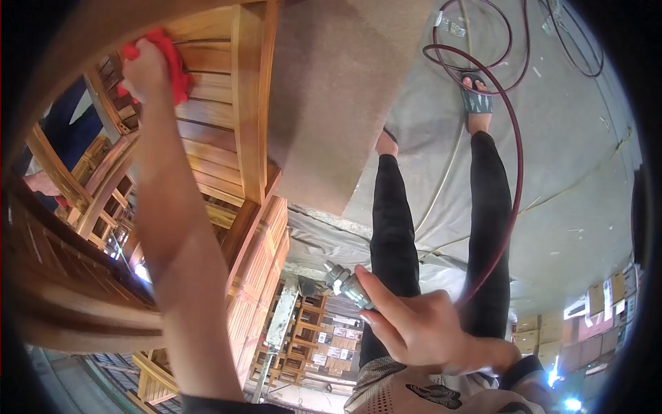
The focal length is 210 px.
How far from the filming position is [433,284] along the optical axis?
208.7 cm

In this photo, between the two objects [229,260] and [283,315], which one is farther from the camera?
[283,315]

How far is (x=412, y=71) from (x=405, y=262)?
22.15 inches

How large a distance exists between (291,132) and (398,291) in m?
0.46

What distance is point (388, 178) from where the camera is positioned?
0.64 m

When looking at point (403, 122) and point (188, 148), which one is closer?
point (188, 148)

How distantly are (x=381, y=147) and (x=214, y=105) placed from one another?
576 mm

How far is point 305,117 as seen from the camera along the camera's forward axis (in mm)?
402

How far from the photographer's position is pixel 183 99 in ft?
0.81

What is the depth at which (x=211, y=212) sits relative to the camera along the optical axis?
3.259 ft

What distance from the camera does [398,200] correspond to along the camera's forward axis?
1.985 ft

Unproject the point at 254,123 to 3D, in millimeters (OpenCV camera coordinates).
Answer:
(-103, -138, 276)

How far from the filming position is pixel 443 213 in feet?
3.35

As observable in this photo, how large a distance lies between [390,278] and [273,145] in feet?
1.47

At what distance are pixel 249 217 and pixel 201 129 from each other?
221mm

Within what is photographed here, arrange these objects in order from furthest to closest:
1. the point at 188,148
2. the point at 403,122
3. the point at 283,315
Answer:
the point at 283,315, the point at 403,122, the point at 188,148

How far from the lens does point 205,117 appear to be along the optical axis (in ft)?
0.93

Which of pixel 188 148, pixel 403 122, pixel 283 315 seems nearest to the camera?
pixel 188 148

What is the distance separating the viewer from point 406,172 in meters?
0.89

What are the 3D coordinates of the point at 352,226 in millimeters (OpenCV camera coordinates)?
(178, 57, 1381)

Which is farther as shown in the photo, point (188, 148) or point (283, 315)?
point (283, 315)

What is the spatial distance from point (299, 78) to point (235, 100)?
143 millimetres

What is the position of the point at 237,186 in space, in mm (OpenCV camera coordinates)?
(-193, -69, 436)
